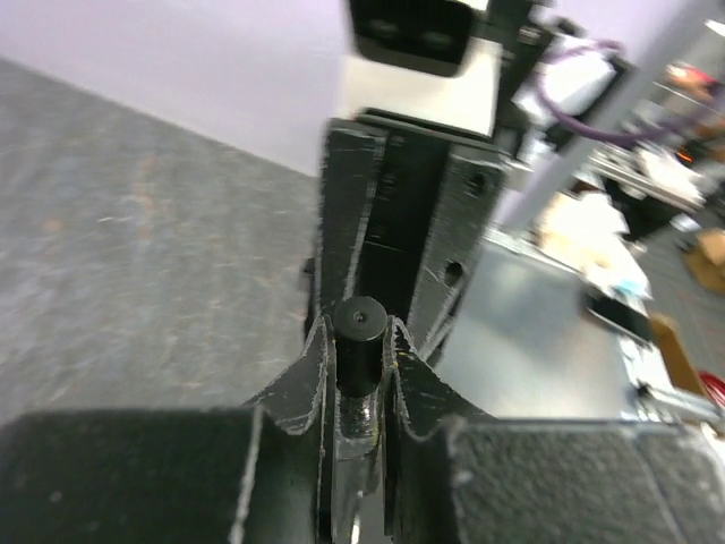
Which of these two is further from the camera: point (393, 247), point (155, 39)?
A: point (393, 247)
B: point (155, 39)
B: point (155, 39)
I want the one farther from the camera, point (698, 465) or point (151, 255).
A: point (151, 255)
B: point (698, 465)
A: point (151, 255)
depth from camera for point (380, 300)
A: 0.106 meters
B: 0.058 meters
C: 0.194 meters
C: 0.194 meters
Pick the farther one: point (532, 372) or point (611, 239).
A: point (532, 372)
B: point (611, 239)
B: point (611, 239)
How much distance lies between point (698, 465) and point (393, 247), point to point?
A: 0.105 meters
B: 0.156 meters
B: 0.156 meters
